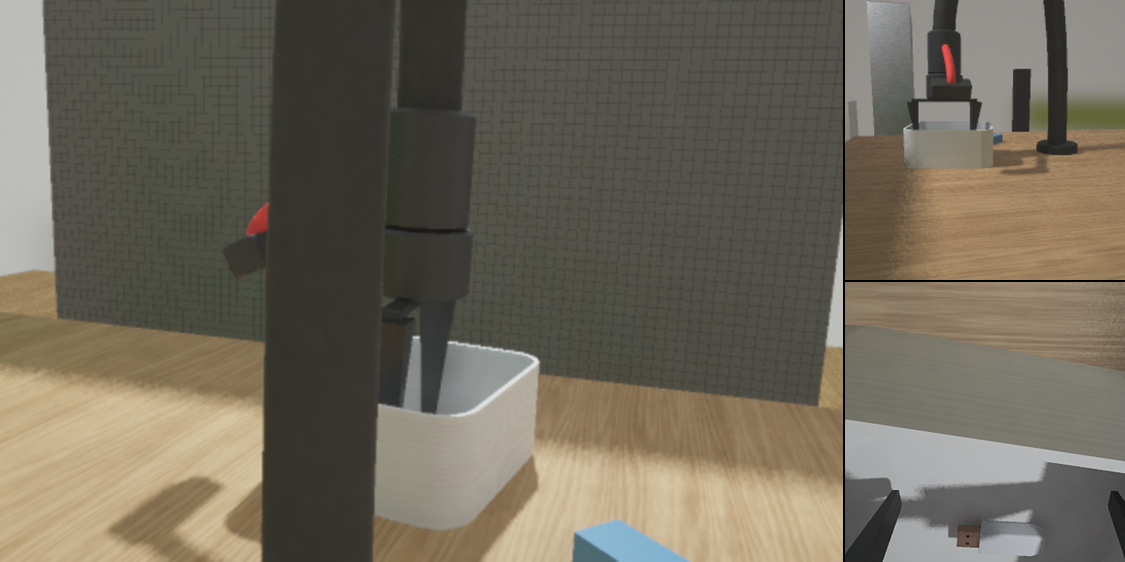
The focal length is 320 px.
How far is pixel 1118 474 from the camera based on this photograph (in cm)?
15.4

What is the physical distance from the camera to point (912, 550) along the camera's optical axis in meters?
0.188

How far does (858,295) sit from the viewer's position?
0.399 feet

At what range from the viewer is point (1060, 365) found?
123mm

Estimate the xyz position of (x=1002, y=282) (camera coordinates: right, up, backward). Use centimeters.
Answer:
(0.7, 5.2, -11.6)

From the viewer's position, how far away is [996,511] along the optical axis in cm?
17.0

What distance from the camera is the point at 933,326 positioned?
0.126 metres

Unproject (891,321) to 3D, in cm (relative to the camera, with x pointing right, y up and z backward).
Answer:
(-3.6, 3.9, -12.6)

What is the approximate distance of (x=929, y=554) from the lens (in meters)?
0.189

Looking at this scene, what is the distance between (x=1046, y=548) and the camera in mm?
182

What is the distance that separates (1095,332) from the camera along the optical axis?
0.123 m
